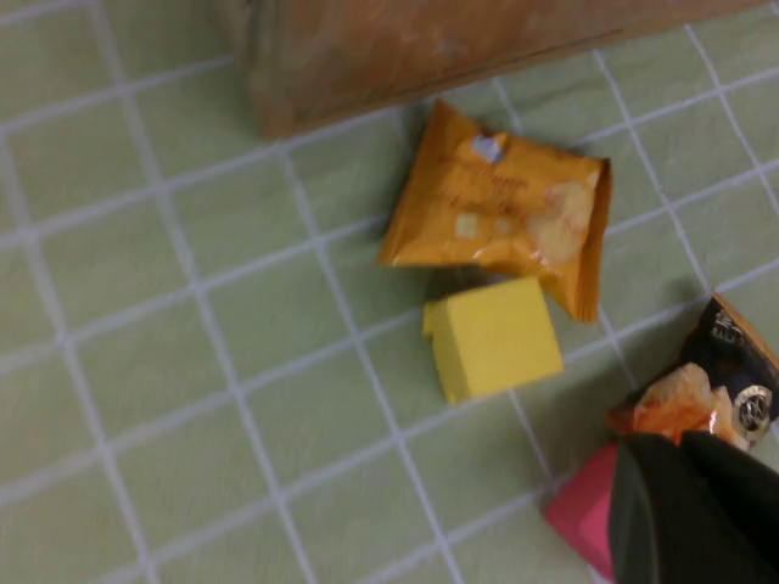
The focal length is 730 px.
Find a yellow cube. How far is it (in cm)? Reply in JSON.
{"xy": [493, 337], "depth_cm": 25.0}
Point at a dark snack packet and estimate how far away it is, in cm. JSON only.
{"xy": [700, 396], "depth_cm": 27.4}
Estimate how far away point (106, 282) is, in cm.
26.5
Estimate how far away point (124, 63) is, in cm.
28.5
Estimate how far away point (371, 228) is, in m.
0.288
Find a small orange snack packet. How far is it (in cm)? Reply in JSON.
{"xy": [500, 218], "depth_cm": 27.1}
